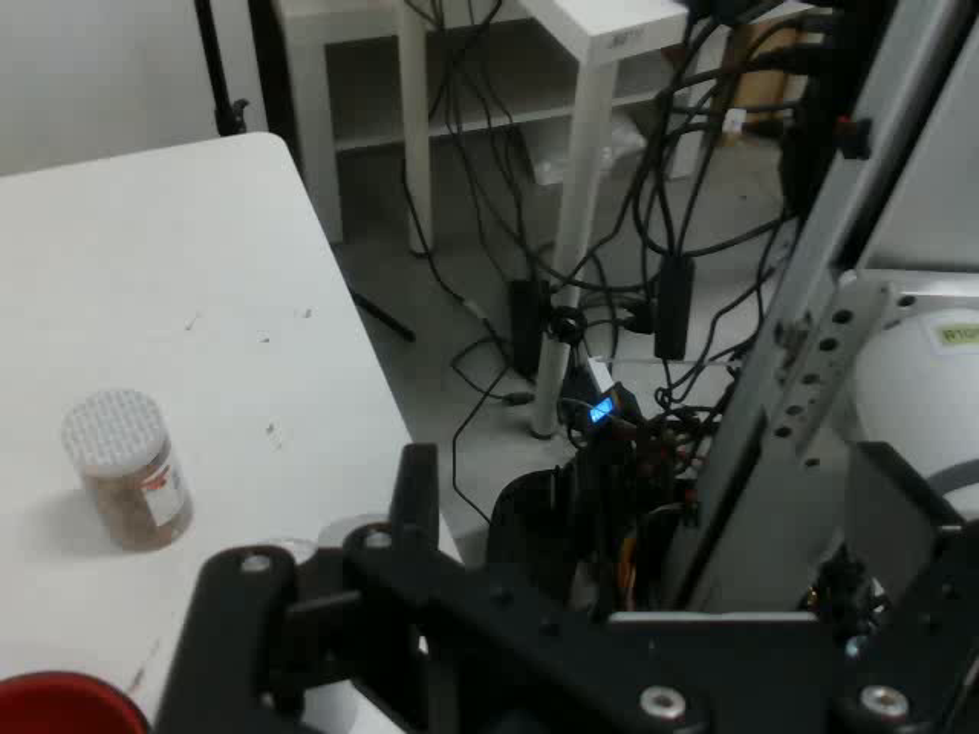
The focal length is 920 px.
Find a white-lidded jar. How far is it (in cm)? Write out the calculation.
Position in the image: (113, 435)
Endpoints: (88, 490), (170, 449)
Size in pixels = sqrt((170 - 88)^2 + (490 - 449)^2) = 92 px
True size ≈ 6.0 cm
Depth = focal length * true size / size in pixels = 920 * 6.0 / 92 = 60.0 cm
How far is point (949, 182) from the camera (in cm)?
52.3
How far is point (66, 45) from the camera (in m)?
1.208
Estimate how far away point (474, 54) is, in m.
1.723
